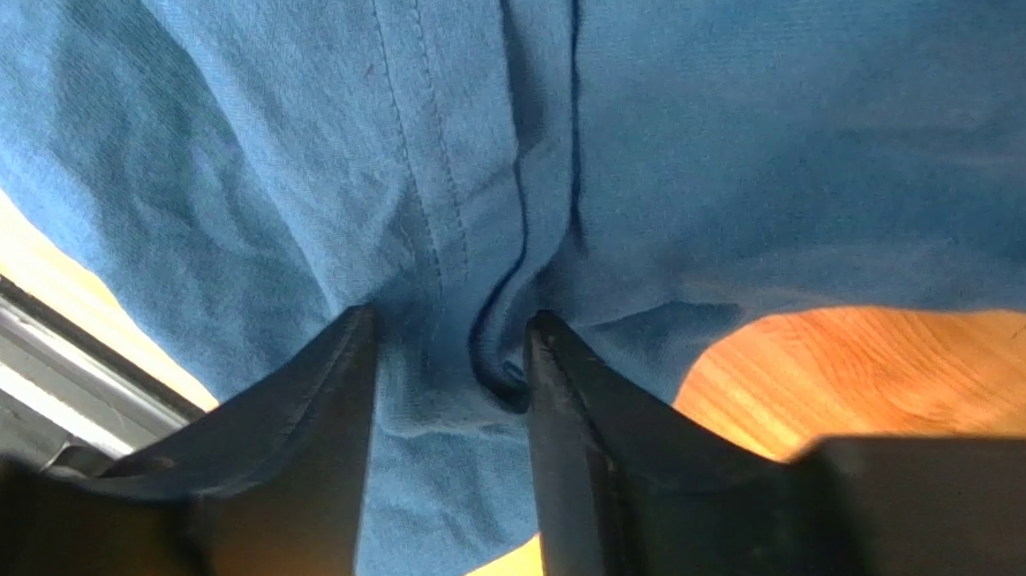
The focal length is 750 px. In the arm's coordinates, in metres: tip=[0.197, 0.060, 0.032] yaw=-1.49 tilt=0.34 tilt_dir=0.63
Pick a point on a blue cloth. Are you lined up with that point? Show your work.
Blue cloth: at (671, 82)
Spot straight below the gripper: (446, 324)
Gap right in the picture ~ 0.037 m
Gap up in the picture ~ 0.050 m
Picture right, in the arm's axes = (cos(yaw), sin(yaw)) = (cos(-1.49), sin(-1.49)) = (0.081, -0.997)
Picture up, in the arm's axes = (-sin(yaw), cos(yaw)) = (0.997, 0.081)
Move = gap right * picture right + gap up * picture up = 0.037 * (0.081, -0.997) + 0.050 * (0.997, 0.081) = (0.053, -0.033) m
Target = tip + move = (0.197, 0.060) + (0.053, -0.033) = (0.250, 0.027) m
Distance to move = sqrt(0.053**2 + (-0.033)**2) = 0.062 m
Lined up (within 0.02 m)? 0.062 >= 0.02, so no
